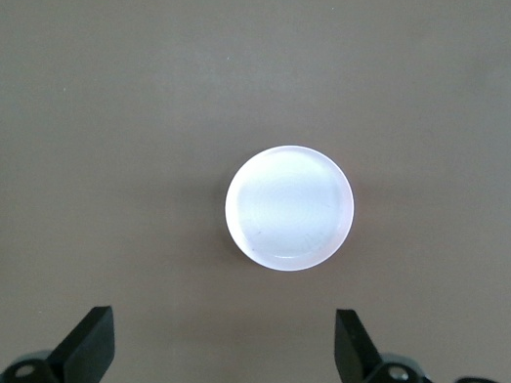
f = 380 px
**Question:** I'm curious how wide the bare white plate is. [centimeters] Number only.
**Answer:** 18.5

